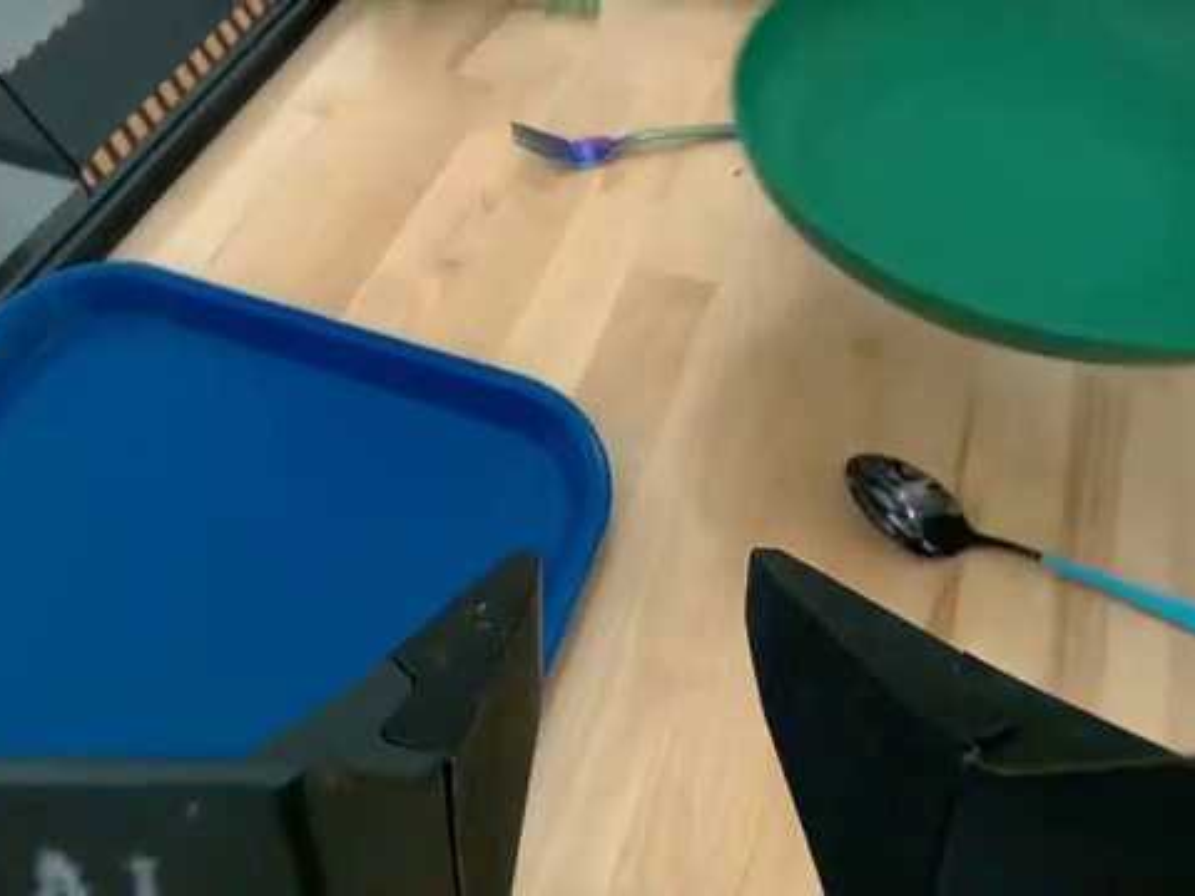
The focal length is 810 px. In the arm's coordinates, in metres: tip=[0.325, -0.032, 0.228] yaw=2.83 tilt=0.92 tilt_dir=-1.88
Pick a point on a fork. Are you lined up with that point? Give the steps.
Fork: pixel (578, 153)
Where the gripper would land if lowered straight down: (605, 840)
Error right in the image ~ -0.010 m
Error up in the image ~ 0.388 m
Image right, in the arm's axes = (cos(yaw), sin(yaw)) = (cos(2.83), sin(2.83)) = (-0.952, 0.307)
Image up, in the arm's axes = (-sin(yaw), cos(yaw)) = (-0.307, -0.952)
Move = error right * image right + error up * image up = -0.010 * (-0.952, 0.307) + 0.388 * (-0.307, -0.952) = (-0.110, -0.372) m
New position = tip + move = (0.325, -0.032) + (-0.110, -0.372) = (0.215, -0.404) m
Length of the move = sqrt((-0.110)**2 + (-0.372)**2) = 0.388 m
Lined up (within 0.02 m)? 0.388 >= 0.02, so no
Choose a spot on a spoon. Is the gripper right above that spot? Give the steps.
Spoon: pixel (909, 508)
Where the gripper would land if lowered straight down: (605, 840)
Error right in the image ~ 0.136 m
Error up in the image ~ 0.131 m
Image right, in the arm's axes = (cos(yaw), sin(yaw)) = (cos(2.83), sin(2.83)) = (-0.952, 0.307)
Image up, in the arm's axes = (-sin(yaw), cos(yaw)) = (-0.307, -0.952)
Move = error right * image right + error up * image up = 0.136 * (-0.952, 0.307) + 0.131 * (-0.307, -0.952) = (-0.170, -0.083) m
New position = tip + move = (0.325, -0.032) + (-0.170, -0.083) = (0.155, -0.115) m
Length of the move = sqrt((-0.170)**2 + (-0.083)**2) = 0.189 m
Lined up (within 0.02 m)? 0.189 >= 0.02, so no
